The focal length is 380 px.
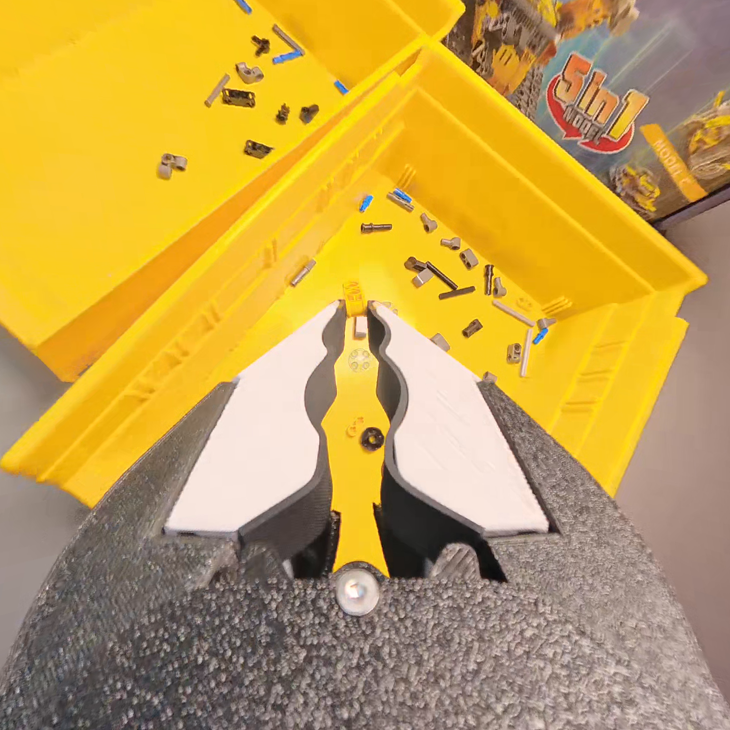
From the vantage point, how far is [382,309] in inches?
4.96

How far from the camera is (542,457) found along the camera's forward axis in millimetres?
77

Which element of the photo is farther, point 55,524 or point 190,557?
point 55,524

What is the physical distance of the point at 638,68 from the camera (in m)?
0.185

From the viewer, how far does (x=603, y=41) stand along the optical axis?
0.625 feet

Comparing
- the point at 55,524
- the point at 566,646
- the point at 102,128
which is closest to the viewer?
the point at 566,646

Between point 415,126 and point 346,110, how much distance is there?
0.249 ft

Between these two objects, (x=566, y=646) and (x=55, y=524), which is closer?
(x=566, y=646)

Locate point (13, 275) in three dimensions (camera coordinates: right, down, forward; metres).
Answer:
(-0.211, -0.054, 0.225)

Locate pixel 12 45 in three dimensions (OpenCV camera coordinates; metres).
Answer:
(-0.222, -0.201, 0.227)

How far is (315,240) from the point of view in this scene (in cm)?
25.0

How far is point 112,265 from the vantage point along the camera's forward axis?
239mm

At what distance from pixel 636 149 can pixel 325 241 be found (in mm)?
190

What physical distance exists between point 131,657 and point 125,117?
321 millimetres

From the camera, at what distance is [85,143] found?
244mm

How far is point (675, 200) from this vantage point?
7.98 inches

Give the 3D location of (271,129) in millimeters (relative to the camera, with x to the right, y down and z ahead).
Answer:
(-71, -178, 278)

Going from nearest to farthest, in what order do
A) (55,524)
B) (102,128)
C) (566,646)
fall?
(566,646) → (55,524) → (102,128)

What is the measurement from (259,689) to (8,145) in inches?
13.18

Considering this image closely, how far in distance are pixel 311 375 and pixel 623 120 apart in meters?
0.231

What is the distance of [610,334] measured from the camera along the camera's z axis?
0.819 feet

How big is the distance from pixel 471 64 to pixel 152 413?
310mm
